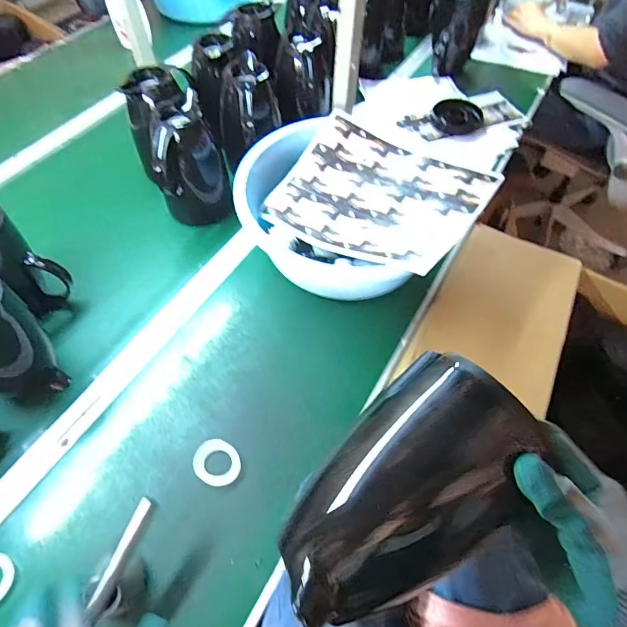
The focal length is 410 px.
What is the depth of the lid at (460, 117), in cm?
101.4
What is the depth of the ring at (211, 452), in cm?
55.6
